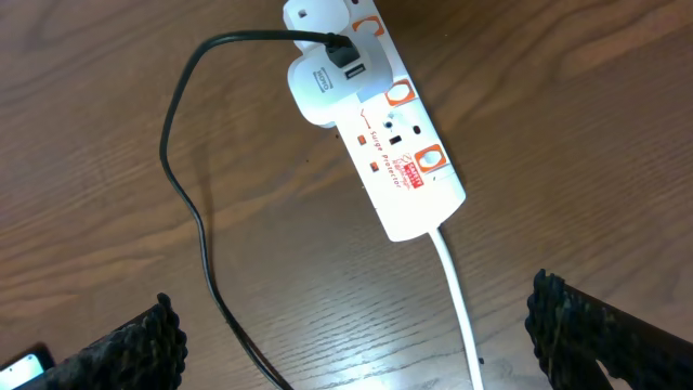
how far do the fingers have to go forward to get to the phone
Options: 0.078 metres | 0.166 metres | 0.242 metres | 0.114 metres
Answer:
0.166 metres
how to center the jaws on the phone? left or right, up or down, how much
Options: 0.301 metres right and 0.219 metres up | 0.301 metres left and 0.219 metres down | 0.301 metres right and 0.219 metres down | 0.301 metres left and 0.219 metres up
Answer:
0.301 metres left and 0.219 metres down
